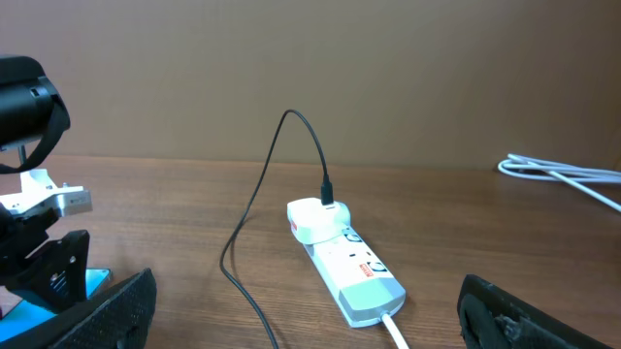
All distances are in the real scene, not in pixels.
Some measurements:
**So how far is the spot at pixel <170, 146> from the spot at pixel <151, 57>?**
I'd say 18 cm.

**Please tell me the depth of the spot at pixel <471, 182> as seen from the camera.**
About 57 cm from the camera.

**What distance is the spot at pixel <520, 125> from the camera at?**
Maybe 58 cm.

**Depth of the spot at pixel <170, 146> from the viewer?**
67 cm.

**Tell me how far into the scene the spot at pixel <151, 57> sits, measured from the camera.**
Estimated at 59 cm.

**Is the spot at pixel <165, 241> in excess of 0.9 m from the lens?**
nope

